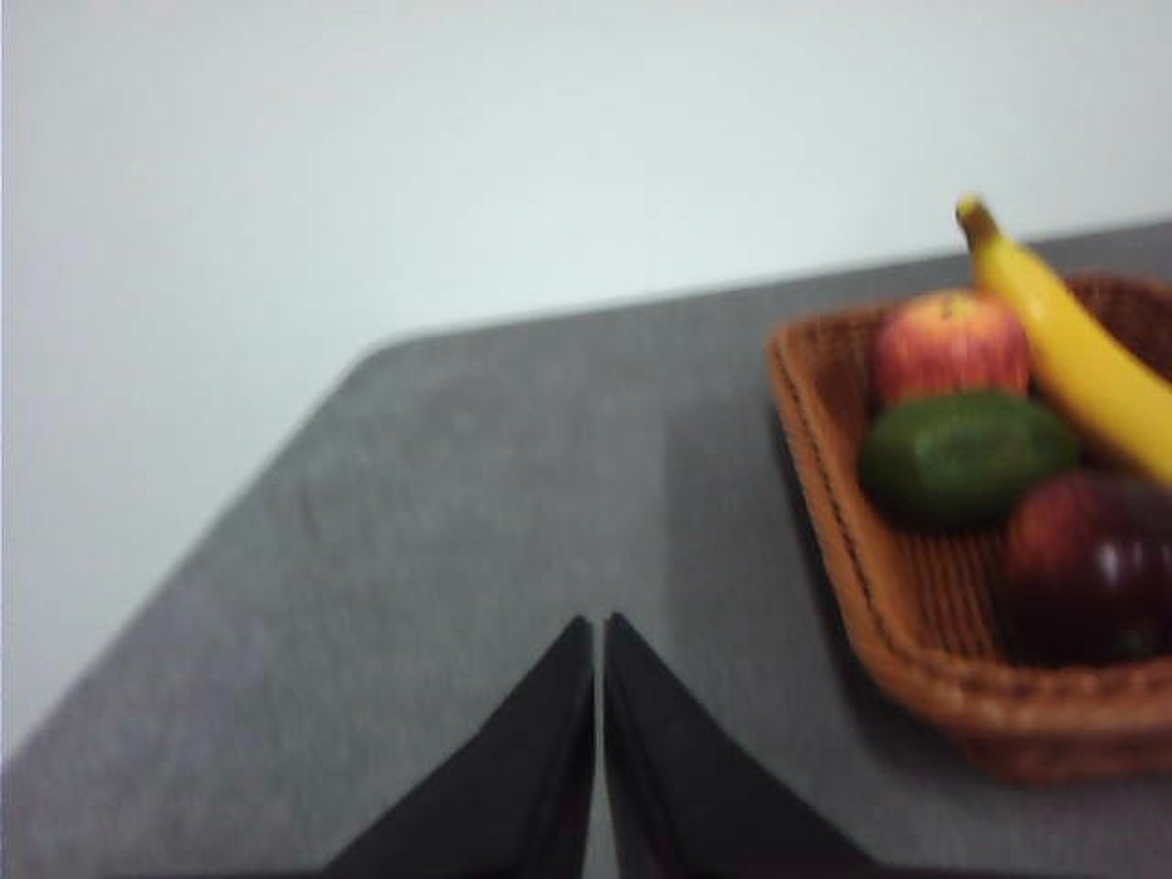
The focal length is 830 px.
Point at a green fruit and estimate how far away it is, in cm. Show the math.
Position in the image: (945, 462)
Edge pixels: (968, 392), (968, 526)
Apparent size = 526 - 392 = 134 px
Actual size ≈ 5.3 cm
Distance = focal length × actual size / apparent size = 830 × 5.3 / 134 = 32.8 cm
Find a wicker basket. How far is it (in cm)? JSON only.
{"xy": [905, 566], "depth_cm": 32.3}
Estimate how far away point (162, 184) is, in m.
0.691
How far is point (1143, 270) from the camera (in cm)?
58.7
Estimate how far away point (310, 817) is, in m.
0.282
